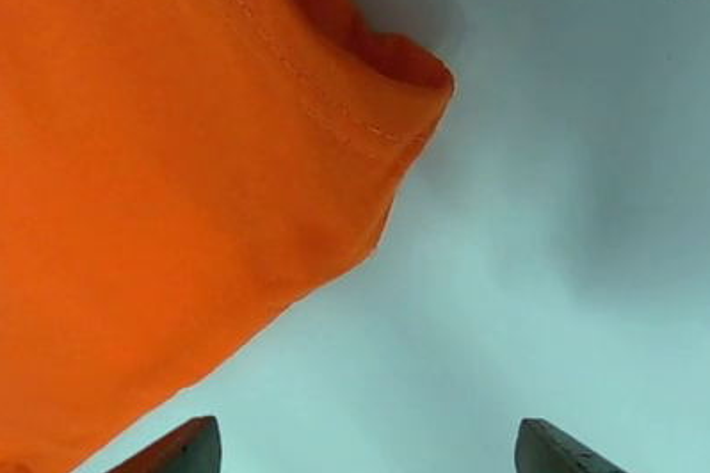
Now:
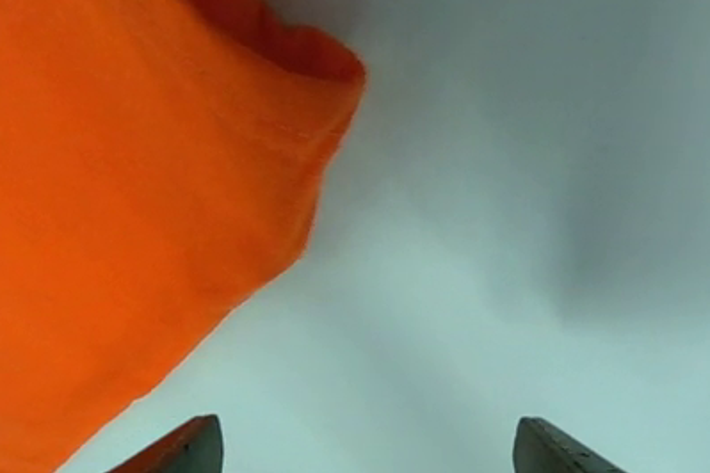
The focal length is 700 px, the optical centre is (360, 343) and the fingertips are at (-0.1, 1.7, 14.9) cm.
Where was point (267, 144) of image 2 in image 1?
[355, 145]
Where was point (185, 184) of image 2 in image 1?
[262, 180]
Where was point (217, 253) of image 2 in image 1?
[284, 249]
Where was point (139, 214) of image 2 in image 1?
[210, 208]
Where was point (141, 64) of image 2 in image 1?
[233, 64]
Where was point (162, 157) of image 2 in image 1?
[242, 154]
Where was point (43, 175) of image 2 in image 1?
[118, 166]
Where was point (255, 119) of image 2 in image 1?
[347, 120]
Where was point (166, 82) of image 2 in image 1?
[258, 82]
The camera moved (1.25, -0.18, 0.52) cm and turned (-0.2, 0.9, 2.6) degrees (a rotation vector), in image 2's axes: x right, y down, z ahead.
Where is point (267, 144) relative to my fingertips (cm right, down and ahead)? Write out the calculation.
In image 1: (355, 145)
Lens distortion: small
With the camera's turn undone = (355, 145) rotated by (0.2, -0.9, -2.6) degrees = (335, 143)
Disparity in x = 335 - 267 = 68 px
Pixels from centre = 335 - 360 = -25 px
Depth = (focal length * move right - pixels from centre * move ahead) / disparity = (700 * 1.25 - (-25) * 0.52) / 68 = (875 - (-13)) / 68 = 888 / 68 = 13.1 cm
Right of the camera = (x - centre x) * depth / focal length = (267 - 360) * 13.1 / 700 = -1.7 cm
Down from the camera = (y - centre y) * depth / focal length = (144 - 343) * 13.1 / 700 = -3.7 cm
Offset = (right, down, depth) - fingertips = (-1.7, -3.7, 13.1) - (-0.1, 1.7, 14.9) = (-1.6, -5.4, -1.8) cm
Is that point where the fingertips would close? no
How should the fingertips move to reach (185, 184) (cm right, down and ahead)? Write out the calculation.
In image 1: (262, 180)
Lens distortion: small
With the camera's turn undone = (262, 180) rotated by (0.2, -0.9, -2.6) degrees = (243, 182)
Disparity in x = 243 - 185 = 58 px
Pixels from centre = 243 - 360 = -117 px
Depth = (focal length * move right - pixels from centre * move ahead) / disparity = (700 * 1.25 - (-117) * 0.52) / 58 = (875 - (-60.84)) / 58 = 935.84 / 58 = 16.1 cm
Right of the camera = (x - centre x) * depth / focal length = (185 - 360) * 16.1 / 700 = -4.0 cm
Down from the camera = (y - centre y) * depth / focal length = (184 - 343) * 16.1 / 700 = -3.7 cm
Offset = (right, down, depth) - fingertips = (-4.0, -3.7, 16.1) - (-0.1, 1.7, 14.9) = (-3.9, -5.4, 1.2) cm
Is that point where the fingertips would close? no
